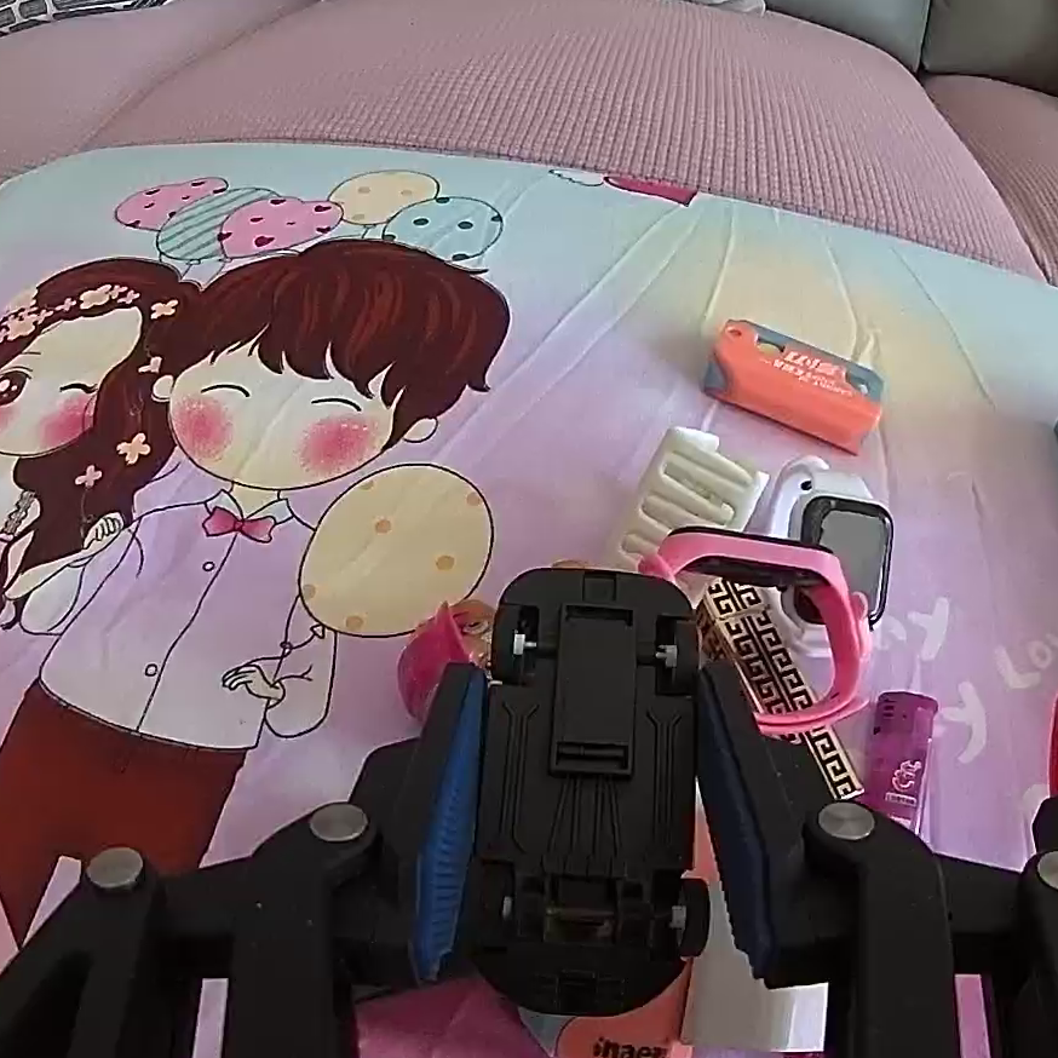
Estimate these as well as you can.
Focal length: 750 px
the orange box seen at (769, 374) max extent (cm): 6.8
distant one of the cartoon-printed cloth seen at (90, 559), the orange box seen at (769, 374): orange box
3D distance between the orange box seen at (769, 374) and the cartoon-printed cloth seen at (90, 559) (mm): 254
